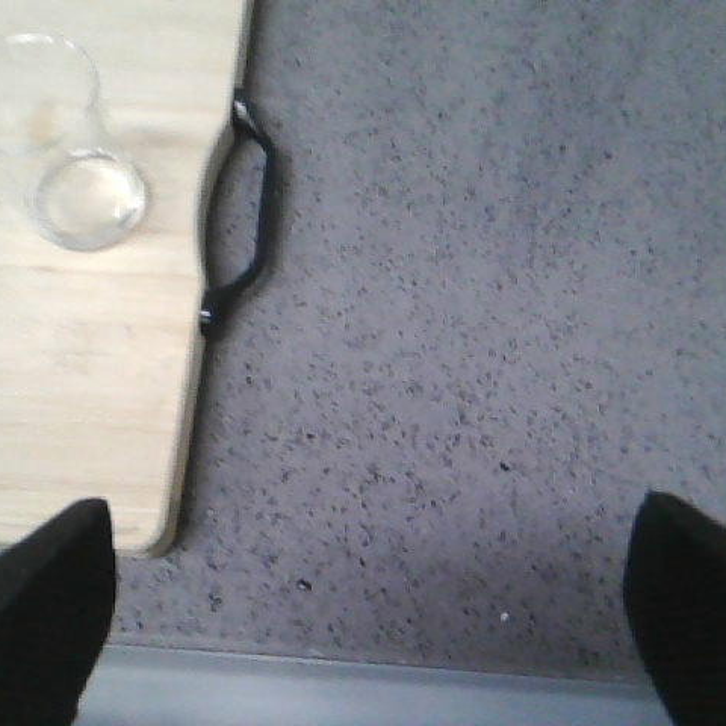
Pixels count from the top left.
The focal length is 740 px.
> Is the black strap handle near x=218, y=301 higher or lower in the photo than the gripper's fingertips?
higher
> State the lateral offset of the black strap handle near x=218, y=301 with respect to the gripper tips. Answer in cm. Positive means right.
-6.1
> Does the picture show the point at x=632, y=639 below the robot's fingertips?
yes
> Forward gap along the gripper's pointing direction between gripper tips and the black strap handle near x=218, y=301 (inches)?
6.7
